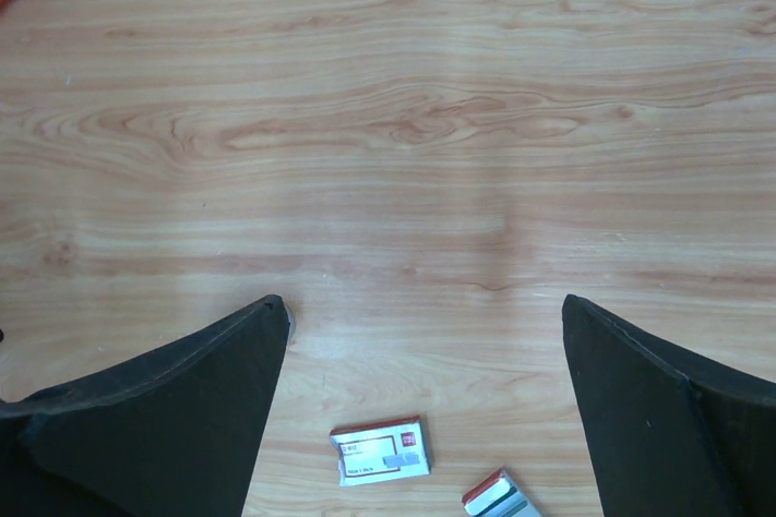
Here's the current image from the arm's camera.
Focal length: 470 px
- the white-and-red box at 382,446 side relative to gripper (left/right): left
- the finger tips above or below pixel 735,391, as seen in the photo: above
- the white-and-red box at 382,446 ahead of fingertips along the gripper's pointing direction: 2.6 centimetres
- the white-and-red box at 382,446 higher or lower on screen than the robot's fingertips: lower
